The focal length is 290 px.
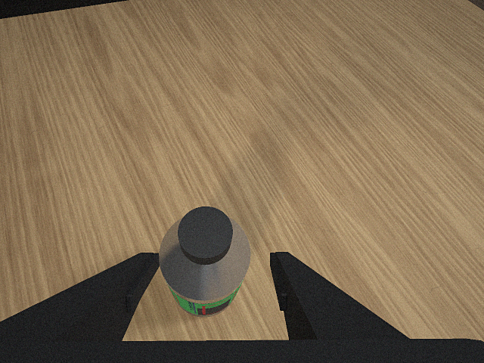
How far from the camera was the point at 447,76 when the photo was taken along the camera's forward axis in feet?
1.53

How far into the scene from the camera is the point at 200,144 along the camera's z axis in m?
0.34

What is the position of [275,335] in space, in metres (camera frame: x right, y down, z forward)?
(0.029, 0.131, 0.247)

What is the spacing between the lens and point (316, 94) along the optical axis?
410 mm

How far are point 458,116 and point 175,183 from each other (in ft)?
1.34

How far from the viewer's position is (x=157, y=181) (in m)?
0.31

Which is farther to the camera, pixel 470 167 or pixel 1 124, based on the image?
pixel 470 167

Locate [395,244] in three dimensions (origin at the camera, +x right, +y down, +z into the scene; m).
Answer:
(0.160, 0.066, 0.302)

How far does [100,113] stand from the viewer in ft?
1.15

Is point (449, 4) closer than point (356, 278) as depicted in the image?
No

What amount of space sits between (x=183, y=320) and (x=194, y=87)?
0.935 feet

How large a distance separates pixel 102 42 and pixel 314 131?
1.070 feet

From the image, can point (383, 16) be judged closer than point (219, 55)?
No

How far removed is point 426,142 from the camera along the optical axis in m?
0.39

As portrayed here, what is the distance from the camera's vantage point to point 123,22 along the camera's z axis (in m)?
0.45

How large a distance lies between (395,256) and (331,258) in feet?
0.23

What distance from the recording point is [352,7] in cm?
54.7

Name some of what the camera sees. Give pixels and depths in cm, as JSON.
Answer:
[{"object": "bottle", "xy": [204, 261], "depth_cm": 15.6}]
